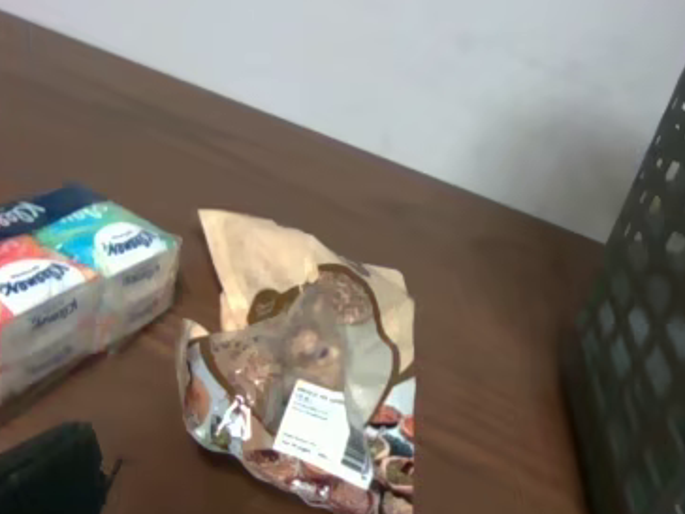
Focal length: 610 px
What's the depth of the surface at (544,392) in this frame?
approx. 39 centimetres
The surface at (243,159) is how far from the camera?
approx. 54 centimetres
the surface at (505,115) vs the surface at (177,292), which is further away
the surface at (505,115)
